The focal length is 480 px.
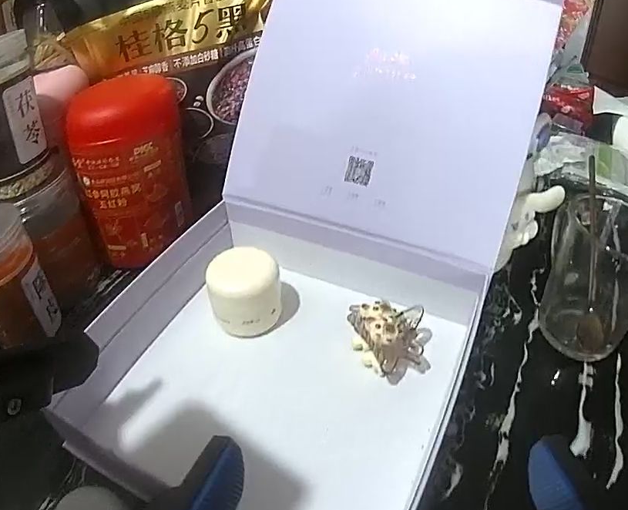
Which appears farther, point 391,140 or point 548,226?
point 548,226

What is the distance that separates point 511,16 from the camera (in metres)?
0.29

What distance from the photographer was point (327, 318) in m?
0.36

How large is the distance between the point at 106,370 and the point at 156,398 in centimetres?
4.1

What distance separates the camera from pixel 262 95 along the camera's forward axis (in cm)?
36.7

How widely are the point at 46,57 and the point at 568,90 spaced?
0.74 m

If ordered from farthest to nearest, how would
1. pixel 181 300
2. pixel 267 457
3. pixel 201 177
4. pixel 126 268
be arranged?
pixel 201 177
pixel 126 268
pixel 181 300
pixel 267 457

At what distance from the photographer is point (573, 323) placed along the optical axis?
0.31 metres

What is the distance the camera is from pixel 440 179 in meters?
0.32

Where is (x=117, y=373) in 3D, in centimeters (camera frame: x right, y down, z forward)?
(-14.2, 7.9, 31.0)

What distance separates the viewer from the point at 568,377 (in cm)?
31.1

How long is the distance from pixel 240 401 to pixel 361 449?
0.09 m

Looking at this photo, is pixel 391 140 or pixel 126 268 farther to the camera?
pixel 126 268

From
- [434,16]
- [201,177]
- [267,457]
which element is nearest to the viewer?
[267,457]

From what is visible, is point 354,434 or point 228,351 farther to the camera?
point 228,351

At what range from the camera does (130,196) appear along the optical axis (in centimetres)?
36.4

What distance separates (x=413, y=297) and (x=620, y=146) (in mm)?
531

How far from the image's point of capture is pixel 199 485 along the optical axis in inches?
3.52

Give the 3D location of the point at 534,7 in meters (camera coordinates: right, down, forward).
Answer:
(0.147, -0.183, 0.278)

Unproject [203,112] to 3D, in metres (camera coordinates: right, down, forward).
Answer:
(-0.102, -0.130, 0.408)

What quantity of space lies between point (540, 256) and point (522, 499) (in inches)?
10.20

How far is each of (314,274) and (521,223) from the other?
0.17 metres

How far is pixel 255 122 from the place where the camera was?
1.217 ft
